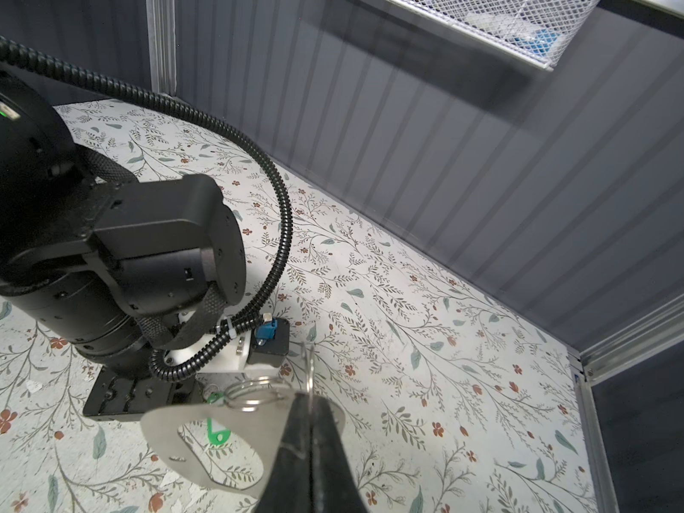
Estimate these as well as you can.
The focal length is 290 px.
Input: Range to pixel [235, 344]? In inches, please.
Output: 8.7 in from the camera.
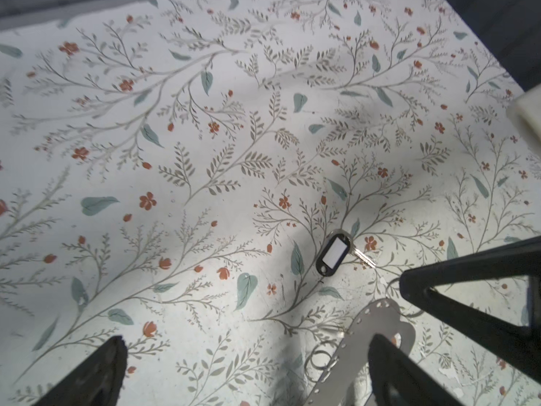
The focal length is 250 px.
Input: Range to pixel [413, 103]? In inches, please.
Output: 15.0 in from the camera.
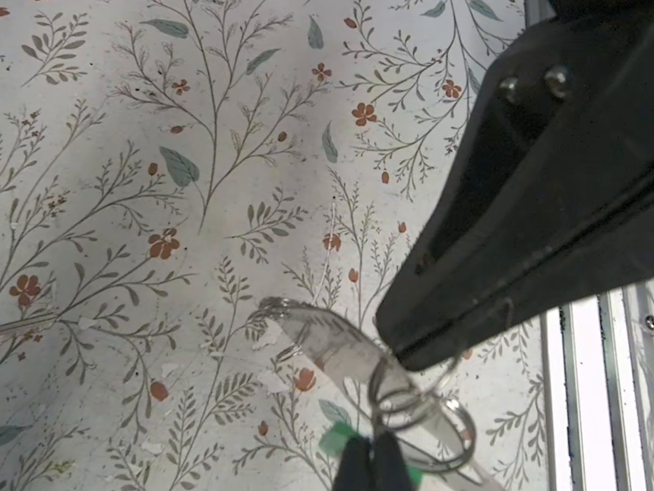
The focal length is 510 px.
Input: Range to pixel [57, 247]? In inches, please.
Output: 12.7 in from the camera.
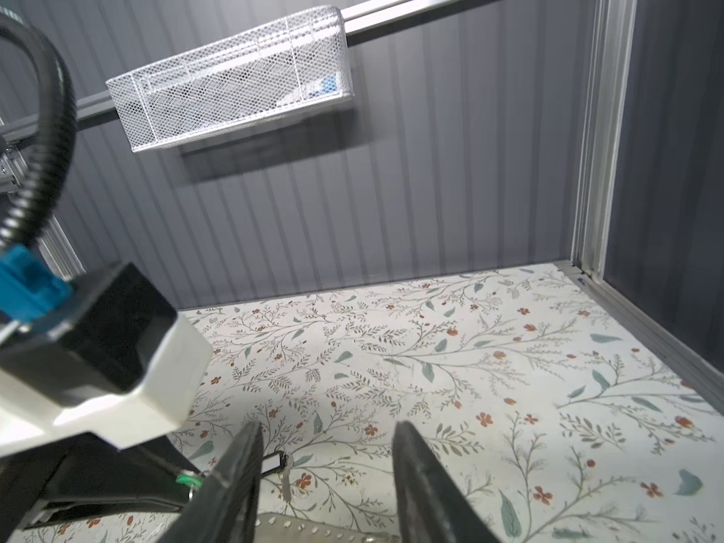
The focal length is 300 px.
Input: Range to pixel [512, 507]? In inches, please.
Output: 11.3 in from the camera.
